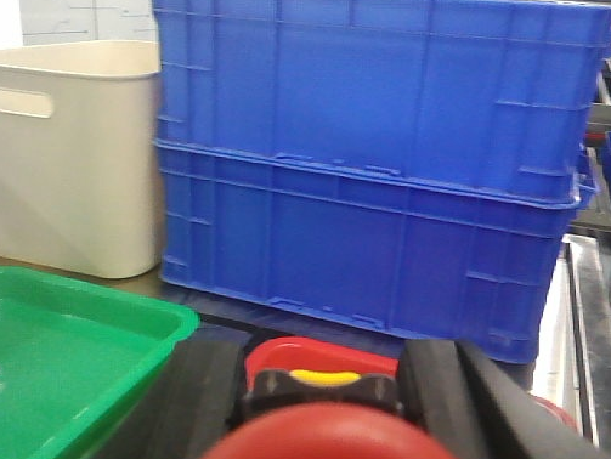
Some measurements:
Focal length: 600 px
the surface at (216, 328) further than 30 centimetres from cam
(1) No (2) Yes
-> (2) Yes
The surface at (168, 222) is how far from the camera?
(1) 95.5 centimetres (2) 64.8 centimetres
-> (2) 64.8 centimetres
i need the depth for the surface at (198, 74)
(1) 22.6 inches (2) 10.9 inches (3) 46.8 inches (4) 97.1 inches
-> (1) 22.6 inches
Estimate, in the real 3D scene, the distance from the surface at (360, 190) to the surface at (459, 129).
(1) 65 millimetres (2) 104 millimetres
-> (2) 104 millimetres
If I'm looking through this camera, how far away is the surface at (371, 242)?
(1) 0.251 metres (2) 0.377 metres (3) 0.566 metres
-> (3) 0.566 metres
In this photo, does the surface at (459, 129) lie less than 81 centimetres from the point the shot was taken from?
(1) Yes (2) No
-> (1) Yes
